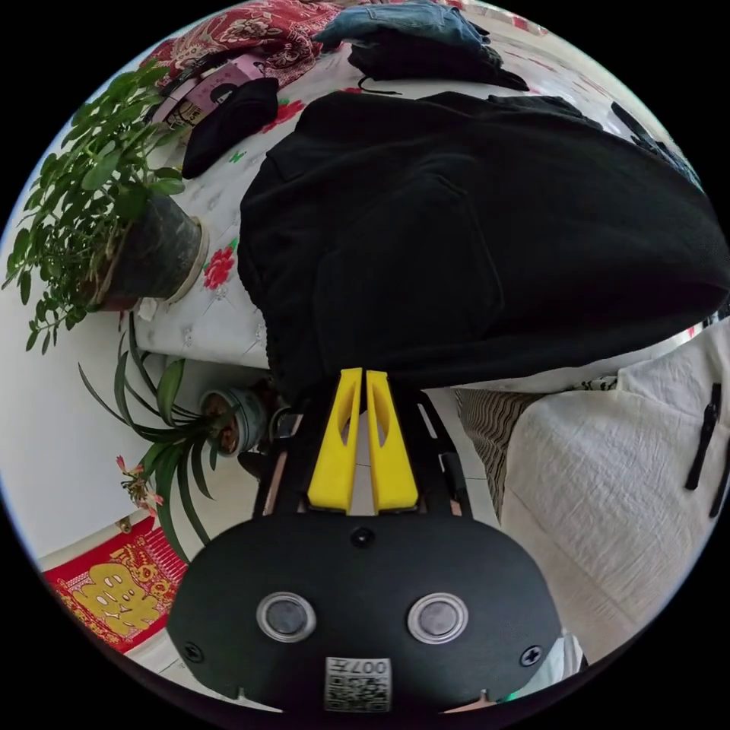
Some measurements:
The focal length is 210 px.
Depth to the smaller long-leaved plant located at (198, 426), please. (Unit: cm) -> 61 centimetres
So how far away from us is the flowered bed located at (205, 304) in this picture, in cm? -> 30 centimetres
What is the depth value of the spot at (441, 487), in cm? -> 6 centimetres
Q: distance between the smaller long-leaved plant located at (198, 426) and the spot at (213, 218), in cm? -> 67 centimetres
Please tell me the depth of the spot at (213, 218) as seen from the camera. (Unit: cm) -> 30 centimetres
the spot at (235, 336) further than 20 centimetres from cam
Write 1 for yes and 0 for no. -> 1
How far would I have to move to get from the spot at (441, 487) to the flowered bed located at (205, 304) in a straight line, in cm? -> 42 centimetres
